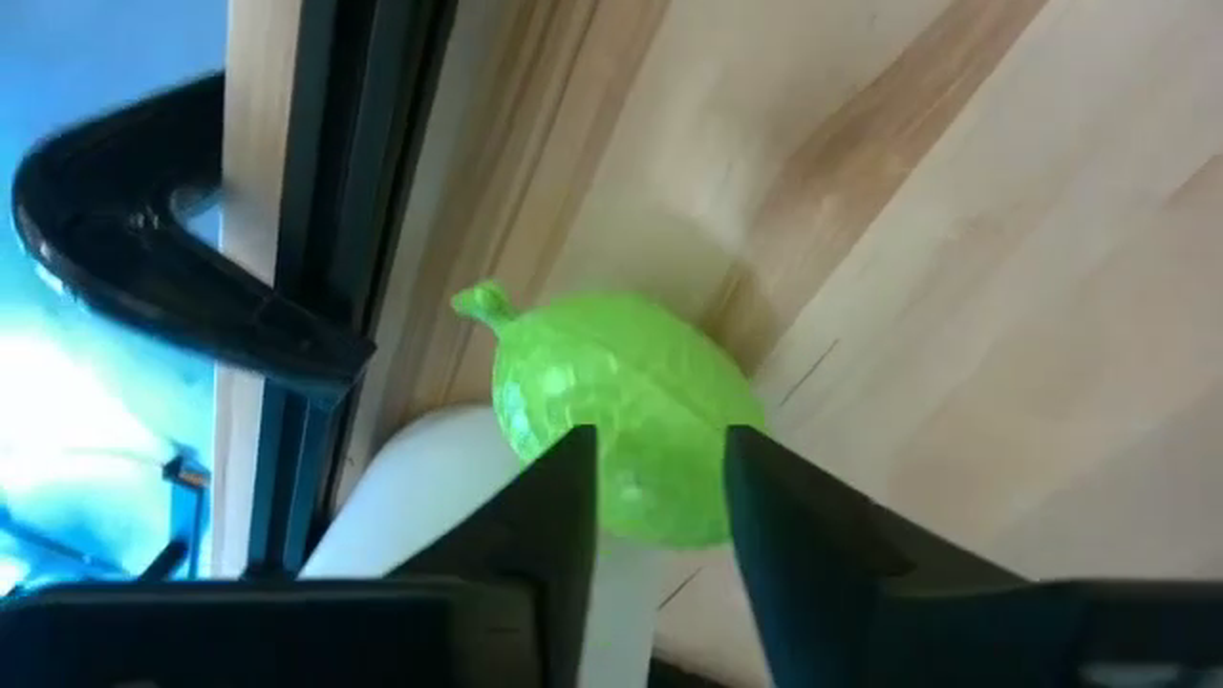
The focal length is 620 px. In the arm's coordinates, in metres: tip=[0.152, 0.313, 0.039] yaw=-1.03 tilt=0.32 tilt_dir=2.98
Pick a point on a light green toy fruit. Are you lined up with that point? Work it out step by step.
Light green toy fruit: at (604, 364)
Going straight down, the gripper lands at: (682, 411)
Gap right in the picture ≈ -0.016 m
Gap up in the picture ≈ 0.007 m
Picture right, in the arm's axes = (cos(yaw), sin(yaw)) = (cos(-1.03), sin(-1.03)) = (0.515, -0.857)
Picture up, in the arm's axes = (-sin(yaw), cos(yaw)) = (0.857, 0.515)
Move = gap right × picture right + gap up × picture up = -0.016 × (0.515, -0.857) + 0.007 × (0.857, 0.515) = (-0.002, 0.017) m
Target = tip + move = (0.152, 0.313) + (-0.002, 0.017) = (0.150, 0.330) m
Distance to move = √((-0.002)² + 0.017²) = 0.017 m
Lined up (within 0.02 m)? 0.017 < 0.02, so yes
